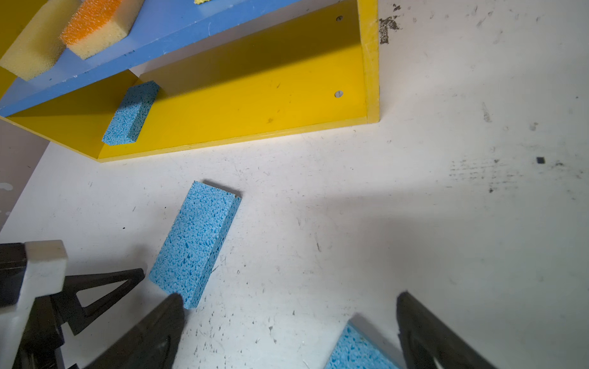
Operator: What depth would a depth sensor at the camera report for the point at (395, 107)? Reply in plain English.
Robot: Maybe 23.4 cm.
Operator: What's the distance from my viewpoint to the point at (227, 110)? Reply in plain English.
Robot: I'd estimate 31.4 cm.
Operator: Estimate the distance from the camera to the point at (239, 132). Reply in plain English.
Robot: The point at (239, 132) sits about 28.9 cm away.
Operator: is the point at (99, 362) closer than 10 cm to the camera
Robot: Yes
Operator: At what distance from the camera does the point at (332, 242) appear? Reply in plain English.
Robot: It's 20.7 cm away.
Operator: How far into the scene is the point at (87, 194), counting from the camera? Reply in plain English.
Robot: I'd estimate 39.1 cm.
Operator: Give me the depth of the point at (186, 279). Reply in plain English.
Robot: The camera is 23.3 cm from the point at (186, 279).
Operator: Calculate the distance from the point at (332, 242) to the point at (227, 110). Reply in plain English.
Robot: It's about 23.1 cm.
